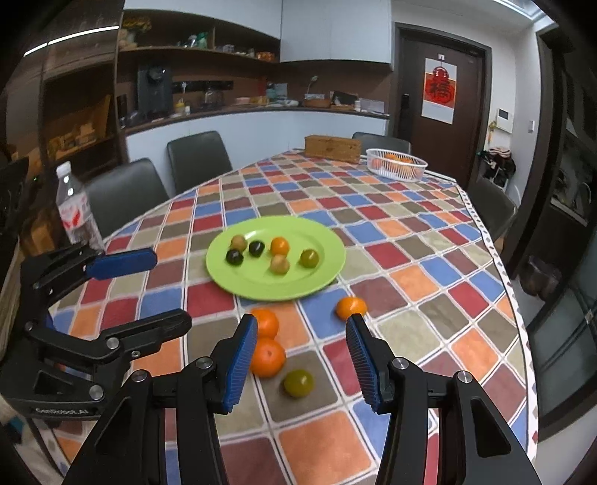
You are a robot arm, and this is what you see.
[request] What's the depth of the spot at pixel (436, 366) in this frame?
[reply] Approx. 21.5 centimeters.
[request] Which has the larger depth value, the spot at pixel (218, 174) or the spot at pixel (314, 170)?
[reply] The spot at pixel (218, 174).
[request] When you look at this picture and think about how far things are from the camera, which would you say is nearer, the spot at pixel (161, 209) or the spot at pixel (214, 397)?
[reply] The spot at pixel (214, 397).
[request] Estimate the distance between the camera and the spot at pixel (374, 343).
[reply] Approx. 9.3 centimeters.
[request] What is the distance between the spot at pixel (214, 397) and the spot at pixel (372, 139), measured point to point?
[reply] Approx. 140.8 centimeters.
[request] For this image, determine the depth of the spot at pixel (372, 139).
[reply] Approx. 118.1 centimeters.
